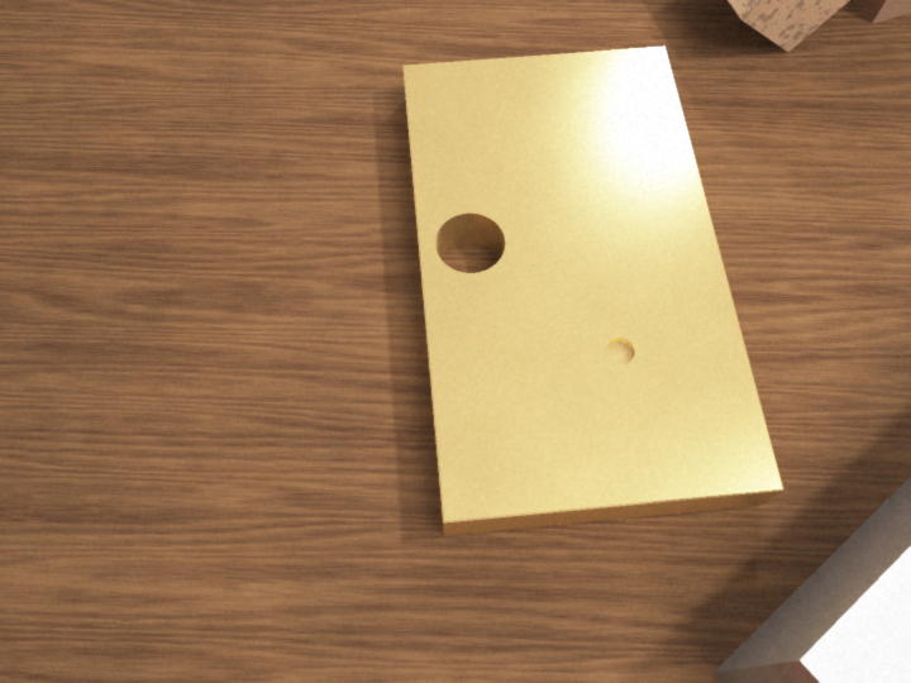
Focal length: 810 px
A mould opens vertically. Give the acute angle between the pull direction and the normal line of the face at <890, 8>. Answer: Roughly 90°.
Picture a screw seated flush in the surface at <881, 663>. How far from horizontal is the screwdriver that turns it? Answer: Roughly 90°.
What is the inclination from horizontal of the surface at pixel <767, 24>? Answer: Roughly 90°.
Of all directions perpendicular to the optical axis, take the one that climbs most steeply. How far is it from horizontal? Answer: Roughly 24°.
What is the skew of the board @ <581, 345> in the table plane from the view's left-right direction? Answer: Roughly 85°.
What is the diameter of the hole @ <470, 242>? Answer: Roughly 25 millimetres.
